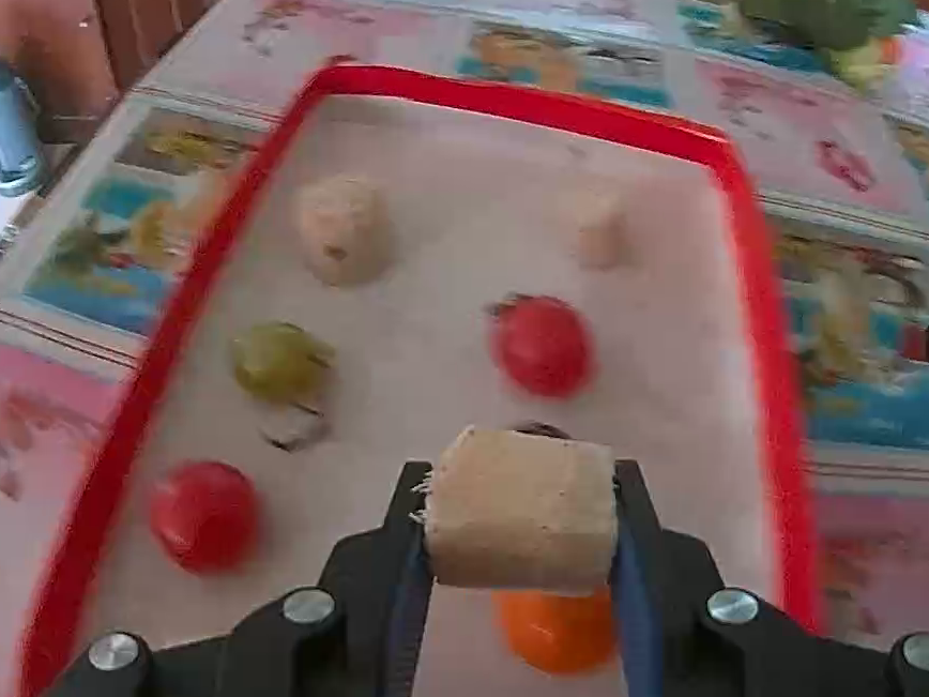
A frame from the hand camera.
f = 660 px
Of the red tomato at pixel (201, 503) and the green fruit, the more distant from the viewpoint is the green fruit.
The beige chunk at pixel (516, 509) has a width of 1.2 in.
